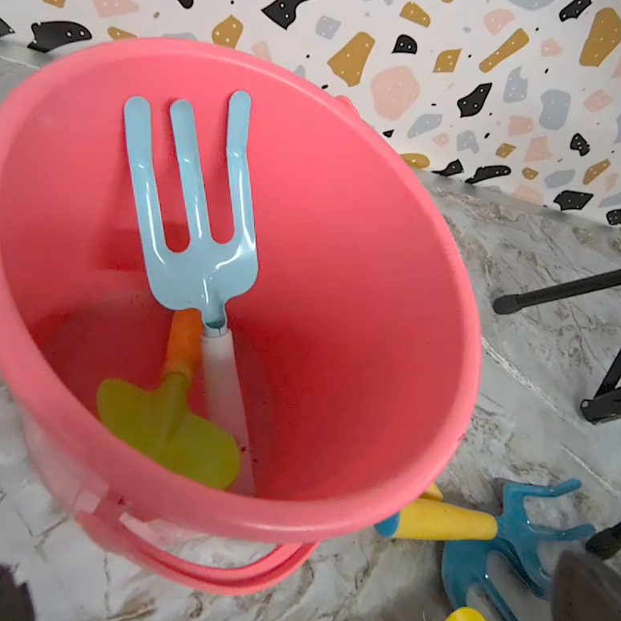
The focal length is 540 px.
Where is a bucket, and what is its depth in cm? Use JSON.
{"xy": [352, 323], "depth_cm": 31.0}
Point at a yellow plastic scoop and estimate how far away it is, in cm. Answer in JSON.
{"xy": [154, 420], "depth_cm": 26.4}
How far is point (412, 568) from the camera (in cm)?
36.9
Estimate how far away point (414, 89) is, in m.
0.550
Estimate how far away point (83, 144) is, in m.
0.236
